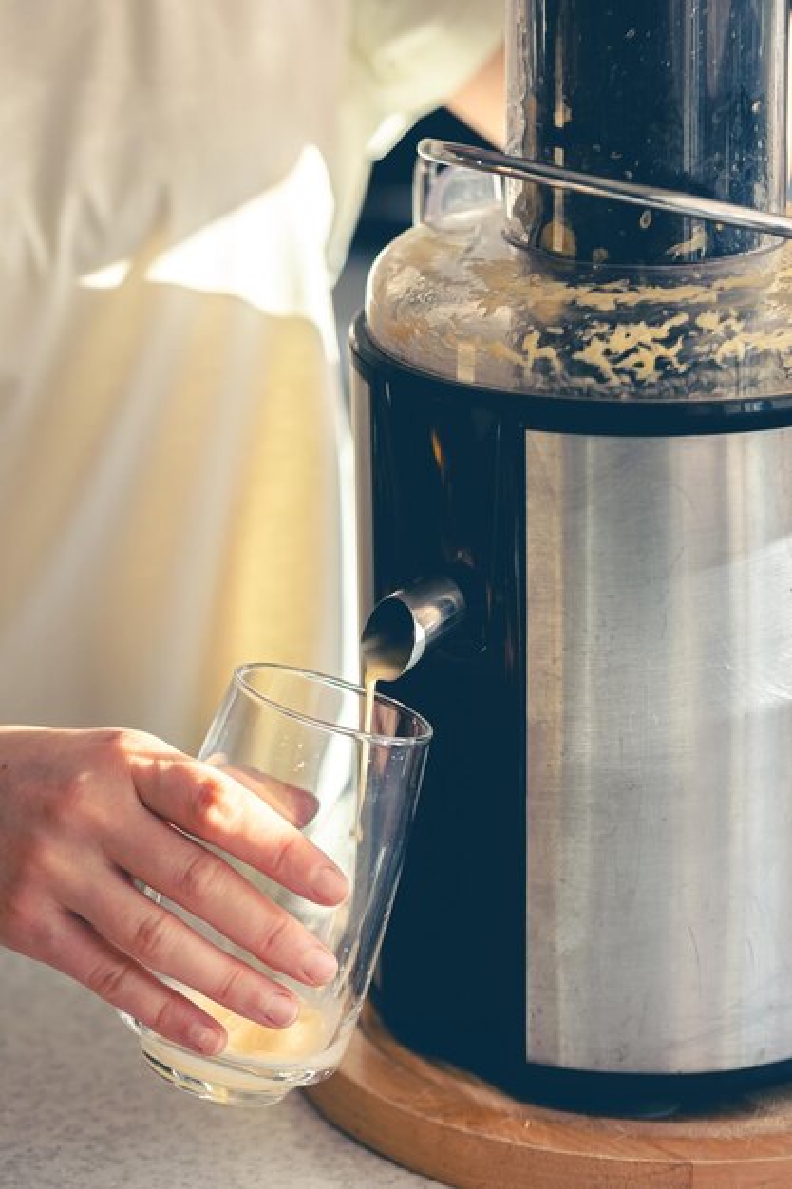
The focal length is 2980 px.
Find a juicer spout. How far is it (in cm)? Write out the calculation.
Pixel: (409, 625)
Opposite edges: (363, 669), (456, 584)
Size in pixels = sqrt((456 - 363)**2 + (669 - 584)**2) = 126 px
Actual size ~ 4.0 cm
Depth = focal length * actual size / size in pixels = 2980 * 4.0 / 126 = 94.6 cm
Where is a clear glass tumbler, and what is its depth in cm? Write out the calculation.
Pixel: (344, 829)
Opposite edges: (261, 1102), (344, 684)
Size in pixels = sqrt((344 - 261)**2 + (1102 - 684)**2) = 426 px
Actual size ~ 13.2 cm
Depth = focal length * actual size / size in pixels = 2980 * 13.2 / 426 = 92.3 cm
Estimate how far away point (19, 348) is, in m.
1.19
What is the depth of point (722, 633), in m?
0.93
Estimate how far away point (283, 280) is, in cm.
123.4
